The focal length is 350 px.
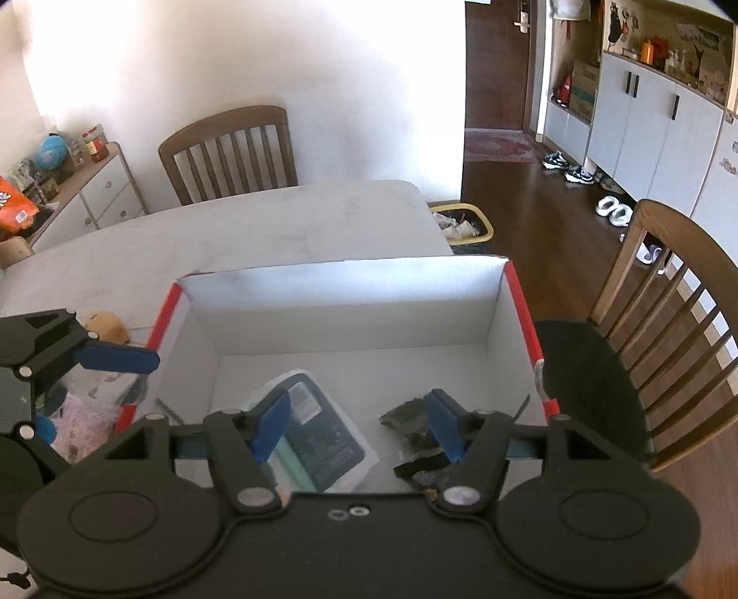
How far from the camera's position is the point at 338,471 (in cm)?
21.9

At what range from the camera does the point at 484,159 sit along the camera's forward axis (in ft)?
7.29

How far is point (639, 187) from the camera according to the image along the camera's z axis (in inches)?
58.05

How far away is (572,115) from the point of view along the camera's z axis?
1.93 m

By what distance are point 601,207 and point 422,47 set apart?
1483mm

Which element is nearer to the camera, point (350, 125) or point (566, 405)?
point (566, 405)

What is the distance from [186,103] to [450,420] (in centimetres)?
128.0

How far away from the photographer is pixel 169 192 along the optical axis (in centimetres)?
118.1

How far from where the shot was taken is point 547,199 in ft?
6.12

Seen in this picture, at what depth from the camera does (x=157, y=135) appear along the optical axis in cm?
100.2

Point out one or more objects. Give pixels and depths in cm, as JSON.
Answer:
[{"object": "table", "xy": [298, 224], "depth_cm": 49.4}, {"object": "small toy", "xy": [105, 325], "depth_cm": 33.3}, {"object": "box", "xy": [349, 295], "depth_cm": 28.2}]

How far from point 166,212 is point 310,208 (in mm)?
303

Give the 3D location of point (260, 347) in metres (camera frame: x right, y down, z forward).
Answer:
(-0.107, 0.046, 0.330)

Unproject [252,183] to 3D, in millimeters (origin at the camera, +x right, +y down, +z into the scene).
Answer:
(-417, -422, 1162)

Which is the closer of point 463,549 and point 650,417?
point 463,549

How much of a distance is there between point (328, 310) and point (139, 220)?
0.54 meters

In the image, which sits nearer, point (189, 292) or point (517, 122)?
point (189, 292)

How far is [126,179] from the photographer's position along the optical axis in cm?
105.3
